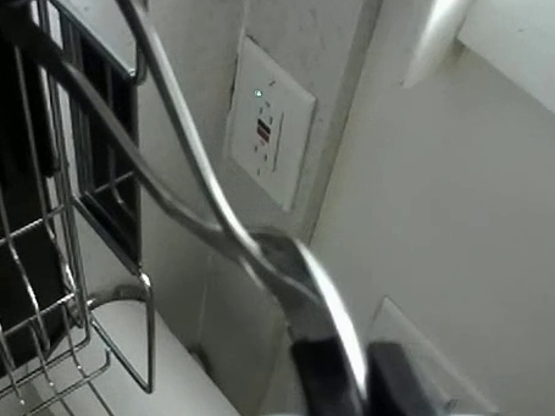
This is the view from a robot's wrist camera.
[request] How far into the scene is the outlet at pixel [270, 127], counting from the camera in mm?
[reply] Estimated at 710 mm.
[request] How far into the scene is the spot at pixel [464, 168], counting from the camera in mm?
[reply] Estimated at 592 mm.
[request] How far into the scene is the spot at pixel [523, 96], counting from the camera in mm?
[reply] Estimated at 529 mm.
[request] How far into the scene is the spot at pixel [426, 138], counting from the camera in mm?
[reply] Estimated at 608 mm.
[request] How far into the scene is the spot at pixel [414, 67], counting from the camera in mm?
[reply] Estimated at 529 mm.
